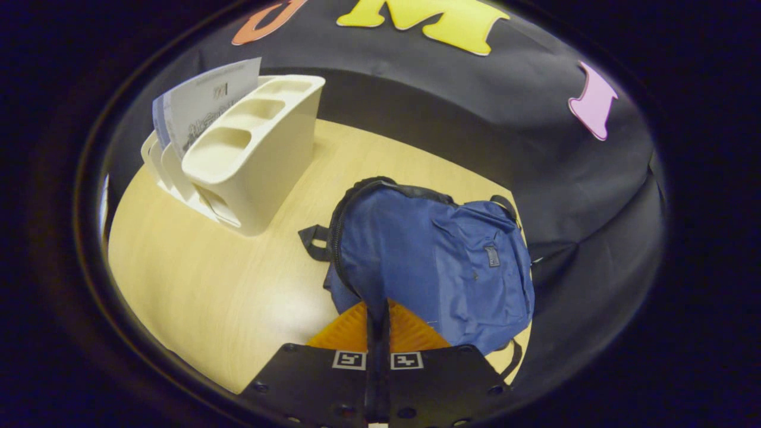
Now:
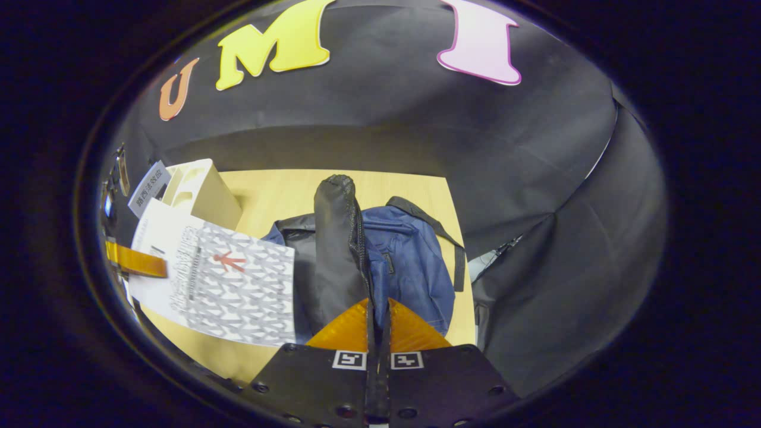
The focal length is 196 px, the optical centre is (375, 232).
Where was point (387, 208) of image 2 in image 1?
[491, 203]
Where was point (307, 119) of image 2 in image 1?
[438, 92]
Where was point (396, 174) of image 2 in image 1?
[478, 175]
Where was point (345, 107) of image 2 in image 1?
[480, 99]
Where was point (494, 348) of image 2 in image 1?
hidden
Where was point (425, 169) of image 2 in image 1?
[504, 178]
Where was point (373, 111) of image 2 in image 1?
[501, 114]
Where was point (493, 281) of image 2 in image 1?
hidden
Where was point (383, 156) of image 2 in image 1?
[480, 154]
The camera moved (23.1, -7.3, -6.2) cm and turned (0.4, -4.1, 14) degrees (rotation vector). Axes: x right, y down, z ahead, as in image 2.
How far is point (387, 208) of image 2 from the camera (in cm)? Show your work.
Same point in image 1: (491, 203)
Lens distortion: too large to triangulate
Depth by eye ≈ 41.8 cm
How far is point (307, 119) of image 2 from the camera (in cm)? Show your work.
Same point in image 1: (438, 92)
Lens distortion: too large to triangulate
Depth by eye ≈ 36.5 cm
